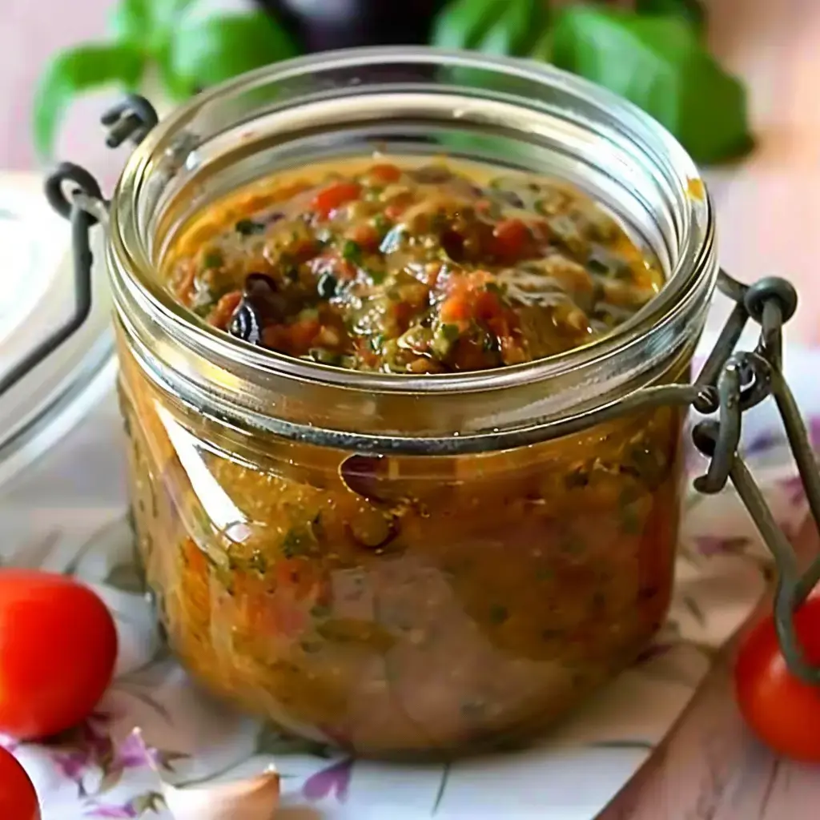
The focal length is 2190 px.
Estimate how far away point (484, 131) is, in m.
0.396
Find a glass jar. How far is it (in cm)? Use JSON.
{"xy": [408, 472], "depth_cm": 32.5}
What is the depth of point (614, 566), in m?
0.345
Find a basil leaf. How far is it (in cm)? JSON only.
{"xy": [657, 74], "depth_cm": 49.3}
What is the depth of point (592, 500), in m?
0.334
